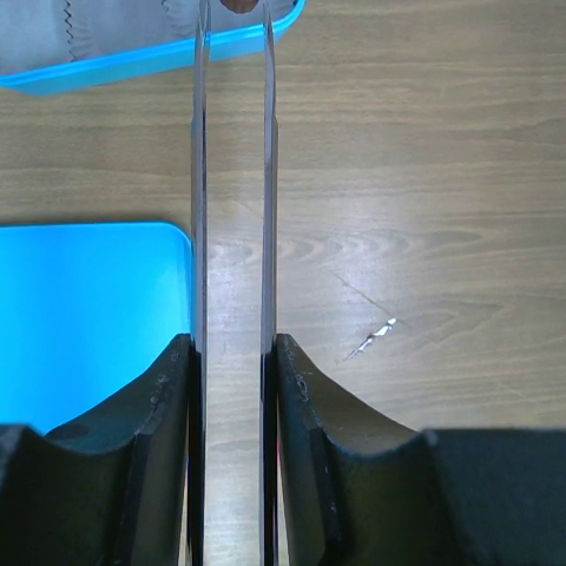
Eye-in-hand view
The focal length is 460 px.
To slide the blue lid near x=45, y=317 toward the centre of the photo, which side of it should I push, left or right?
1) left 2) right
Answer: 1
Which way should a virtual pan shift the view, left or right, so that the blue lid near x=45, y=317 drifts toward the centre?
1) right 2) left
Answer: 2
